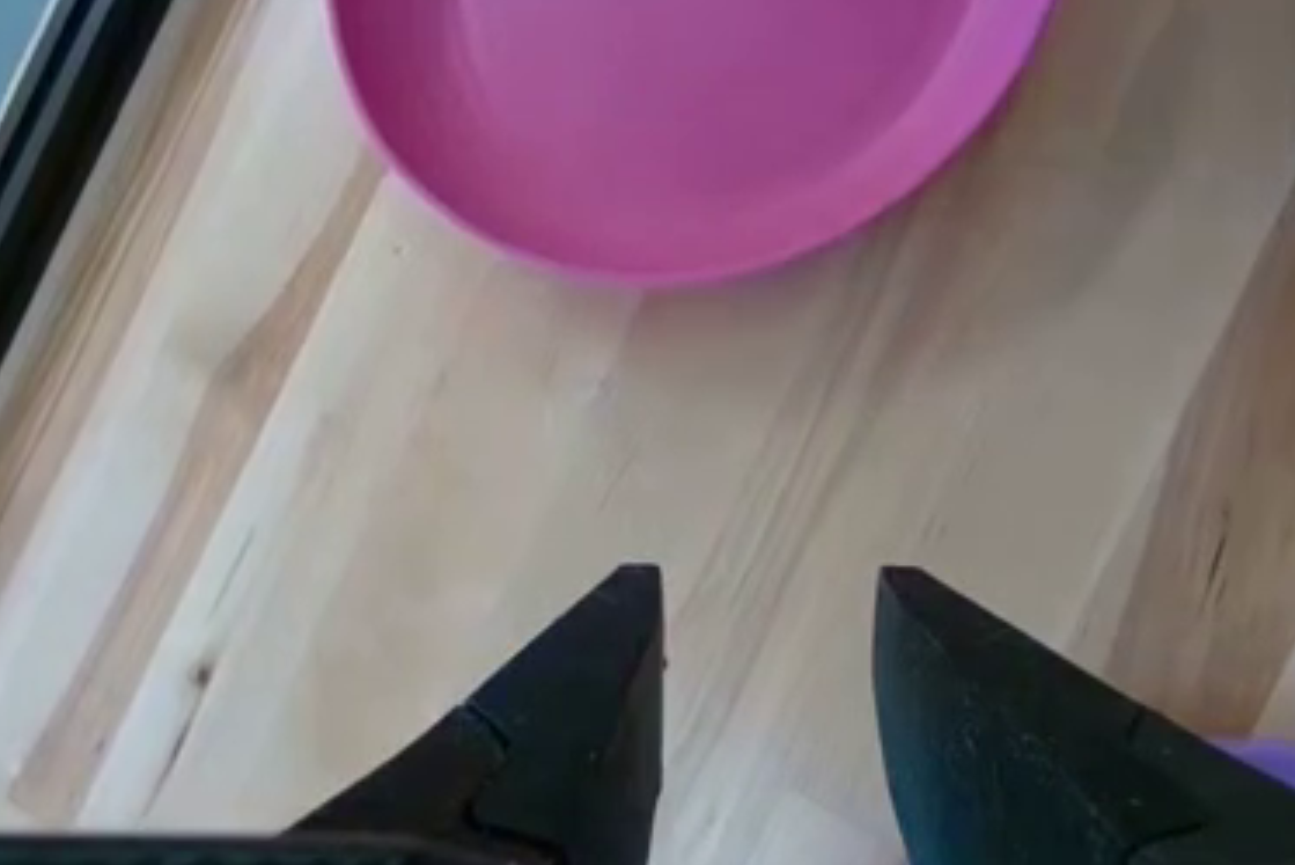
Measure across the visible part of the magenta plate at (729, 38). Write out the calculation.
True span ≈ 18.3 cm
Opposite edges: (335, 38), (1036, 38)
Apparent span = 1036 − 335 = 701 px
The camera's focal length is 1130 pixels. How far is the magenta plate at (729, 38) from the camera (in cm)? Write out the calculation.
Depth = focal length × true span / apparent span = 1130 × 18.3 / 701 = 29.5 cm
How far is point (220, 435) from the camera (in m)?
0.331
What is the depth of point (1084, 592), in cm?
26.9
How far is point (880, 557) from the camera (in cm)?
28.1
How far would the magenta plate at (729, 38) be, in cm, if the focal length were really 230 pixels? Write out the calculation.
Depth = focal length × true span / apparent span = 230 × 18.3 / 701 = 6.0 cm
